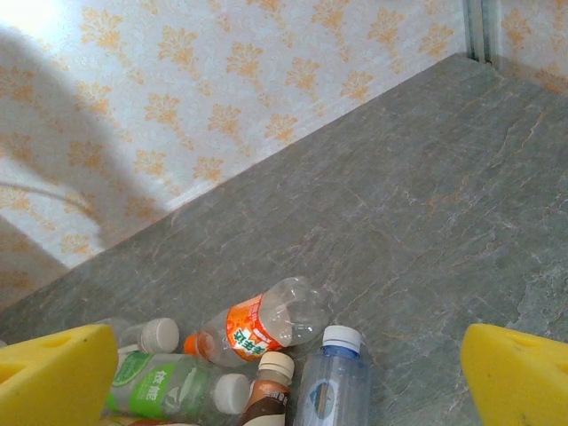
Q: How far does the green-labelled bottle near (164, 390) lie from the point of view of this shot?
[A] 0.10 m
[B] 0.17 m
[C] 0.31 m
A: C
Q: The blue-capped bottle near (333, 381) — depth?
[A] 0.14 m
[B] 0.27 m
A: B
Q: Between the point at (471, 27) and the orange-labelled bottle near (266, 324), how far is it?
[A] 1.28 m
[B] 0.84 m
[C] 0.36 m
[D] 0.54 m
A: D
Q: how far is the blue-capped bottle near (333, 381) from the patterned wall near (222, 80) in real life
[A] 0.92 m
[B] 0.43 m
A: B
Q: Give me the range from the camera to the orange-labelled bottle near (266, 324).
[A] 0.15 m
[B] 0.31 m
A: B
